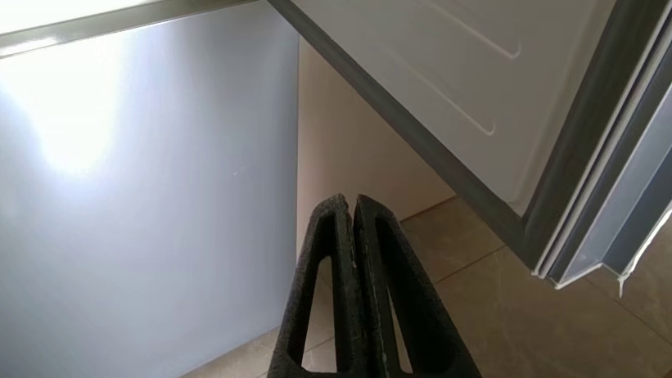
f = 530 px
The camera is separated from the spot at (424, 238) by 59.3 inches.
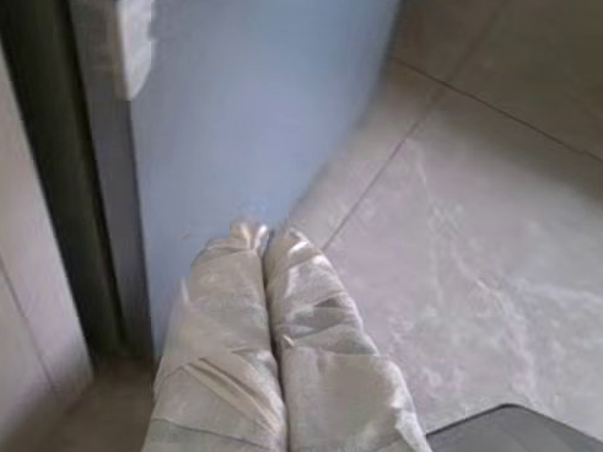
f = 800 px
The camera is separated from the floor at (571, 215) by 53.6 inches.
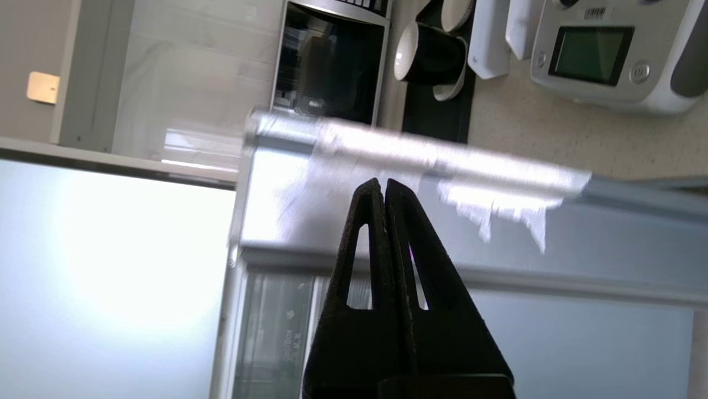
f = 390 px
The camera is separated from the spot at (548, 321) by 34.7 inches.
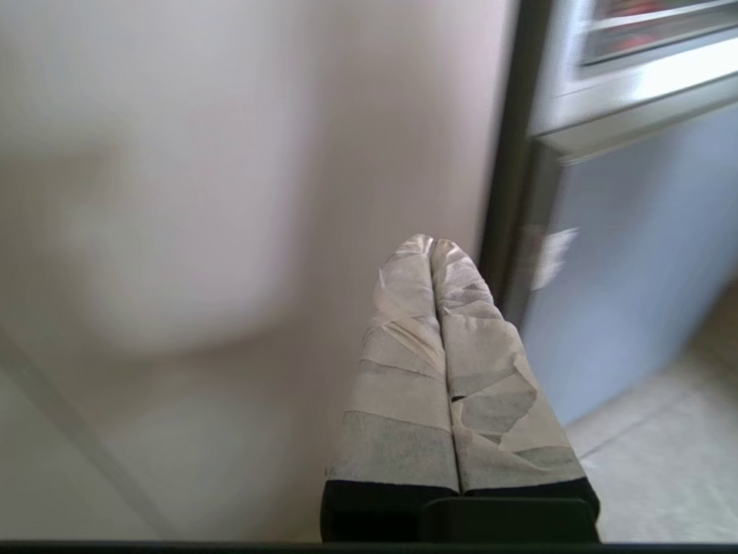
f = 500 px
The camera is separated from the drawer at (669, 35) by 24.0 inches.
